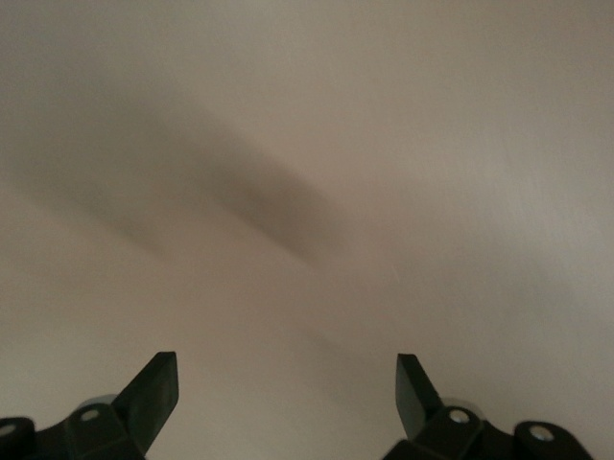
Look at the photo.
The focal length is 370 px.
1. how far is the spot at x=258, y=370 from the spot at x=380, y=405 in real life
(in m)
About 0.092 m, straight-line.
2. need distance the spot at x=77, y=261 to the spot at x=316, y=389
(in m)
Somewhere around 0.189 m.
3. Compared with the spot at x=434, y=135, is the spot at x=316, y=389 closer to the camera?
No.
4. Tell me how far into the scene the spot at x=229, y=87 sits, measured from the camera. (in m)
That's 0.206 m.
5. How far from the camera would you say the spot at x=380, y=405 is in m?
The spot at x=380, y=405 sits about 0.268 m away.
